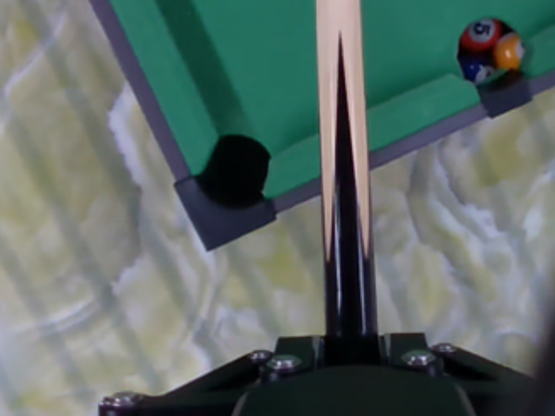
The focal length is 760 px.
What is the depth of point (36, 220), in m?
0.449
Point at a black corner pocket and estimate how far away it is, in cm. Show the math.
Pixel: (232, 181)
Opposite edges: (207, 166), (265, 177)
Apparent span = √((265 - 207)² + (177 - 166)²) = 59 px
True span ≈ 3.0 cm
Distance = focal length × true span / apparent span = 760 × 3.0 / 59 = 38.6 cm
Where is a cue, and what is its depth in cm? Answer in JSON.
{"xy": [340, 68], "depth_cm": 17.2}
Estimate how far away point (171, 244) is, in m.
0.456
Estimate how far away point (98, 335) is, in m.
0.462
